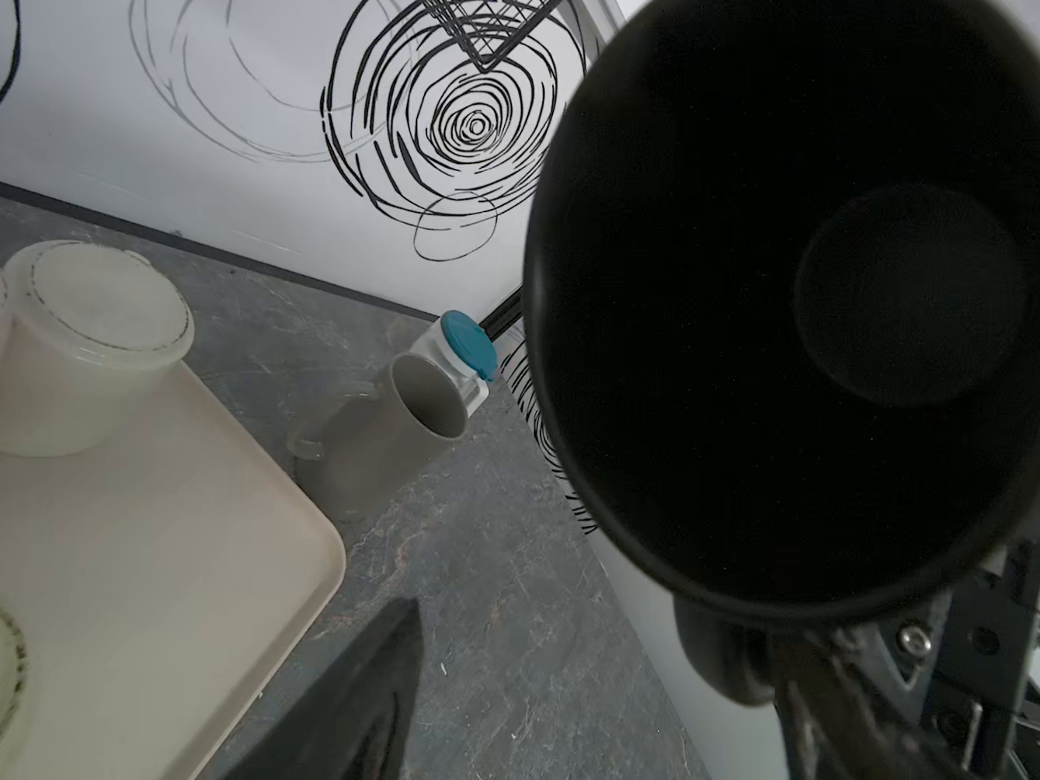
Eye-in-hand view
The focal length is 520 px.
- Adding atmospheric haze in post, where far objects fade toward gray, which of the teal lid seen at (x=463, y=331) or the mug seen at (x=364, y=444) would keep more of its original color? Answer in JSON.
- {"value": "the mug"}
- Moving straight at a fixed speed, which of the teal lid seen at (x=463, y=331) or the mug seen at (x=364, y=444) would take the camera more seconds to touch? Answer in JSON.
- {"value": "the teal lid"}
